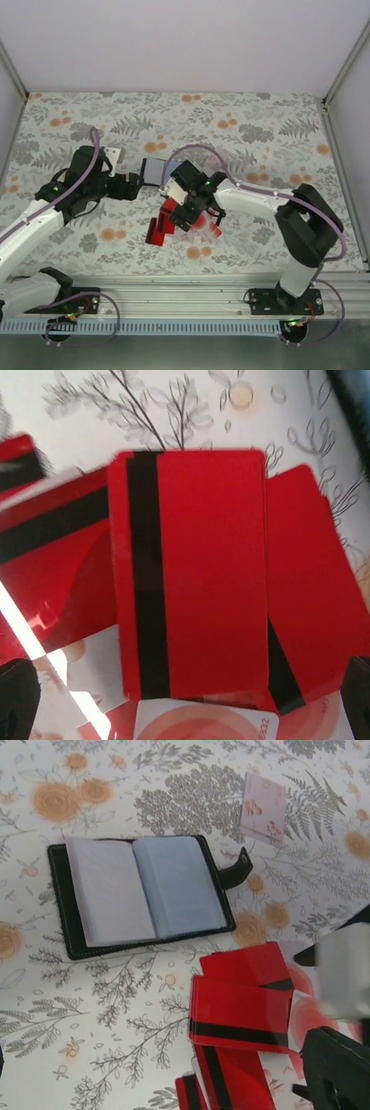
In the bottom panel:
In the gripper's forward direction, the gap from the tips to the card holder @ (143, 894) measures 0.206 m.
Laterally, the card holder @ (143, 894) lies away from the gripper tips by 0.008 m to the left.
